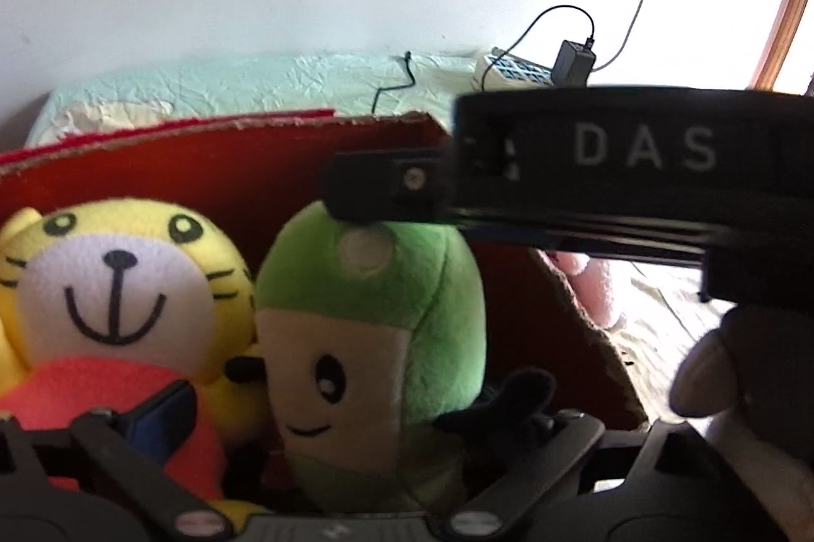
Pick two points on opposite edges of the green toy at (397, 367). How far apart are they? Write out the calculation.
True size: about 6.5 cm
Edge pixels: (256, 346), (482, 381)
Size in the image = sqrt((482 - 256)^2 + (381 - 346)^2) = 229 px
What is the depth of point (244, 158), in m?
0.219
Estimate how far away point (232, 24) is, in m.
0.525
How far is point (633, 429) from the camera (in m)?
0.124
